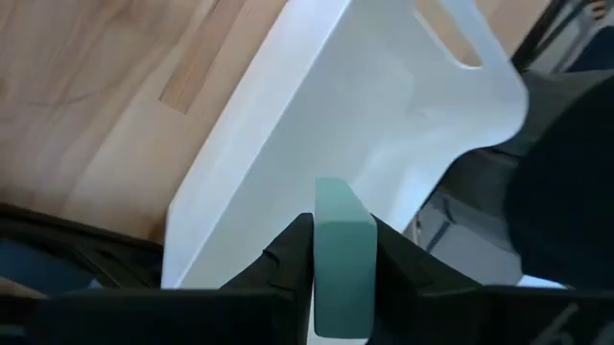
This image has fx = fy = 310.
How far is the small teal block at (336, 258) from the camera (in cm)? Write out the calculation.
Physical span ≈ 1.5 cm
Opposite edges: (314, 258), (375, 258)
Span in pixels = 375 − 314 = 61 px
Depth = focal length × physical span / span in pixels = 310 × 1.5 / 61 = 7.6 cm
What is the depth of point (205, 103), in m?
0.178
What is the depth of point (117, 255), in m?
0.176
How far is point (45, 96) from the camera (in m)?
0.144
